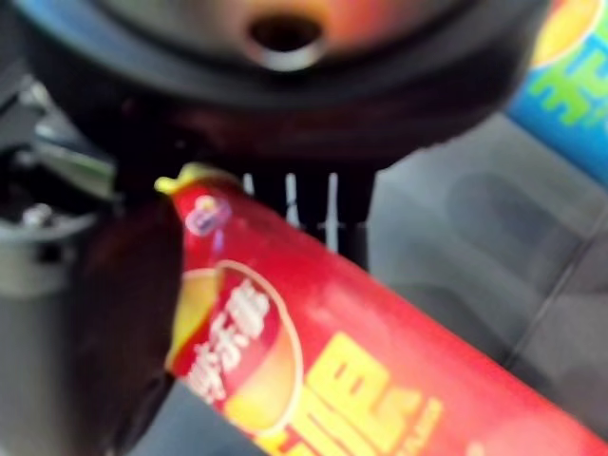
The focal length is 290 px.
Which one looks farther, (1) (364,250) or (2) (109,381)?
(1) (364,250)

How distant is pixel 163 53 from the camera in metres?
0.04

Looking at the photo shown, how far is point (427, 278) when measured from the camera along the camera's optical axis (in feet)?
0.83

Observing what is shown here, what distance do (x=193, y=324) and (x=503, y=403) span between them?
0.08 metres

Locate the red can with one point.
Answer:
(332, 381)

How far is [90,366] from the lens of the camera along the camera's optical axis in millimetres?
64

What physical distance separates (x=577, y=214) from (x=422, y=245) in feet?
0.46

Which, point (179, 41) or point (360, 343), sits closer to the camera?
point (179, 41)

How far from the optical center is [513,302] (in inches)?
9.55

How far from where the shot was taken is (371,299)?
3.23 inches

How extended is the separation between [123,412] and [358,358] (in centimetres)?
6.4

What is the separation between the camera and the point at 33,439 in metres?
0.07

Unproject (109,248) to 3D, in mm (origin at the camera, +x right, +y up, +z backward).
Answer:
(-40, -2, -59)

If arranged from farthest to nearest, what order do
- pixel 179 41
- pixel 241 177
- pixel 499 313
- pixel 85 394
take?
pixel 499 313
pixel 241 177
pixel 85 394
pixel 179 41

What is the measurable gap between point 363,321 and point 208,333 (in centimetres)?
4.4

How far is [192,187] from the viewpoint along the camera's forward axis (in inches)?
3.40

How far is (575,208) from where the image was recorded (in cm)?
25.8

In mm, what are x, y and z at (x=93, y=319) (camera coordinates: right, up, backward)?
(-45, -17, -61)
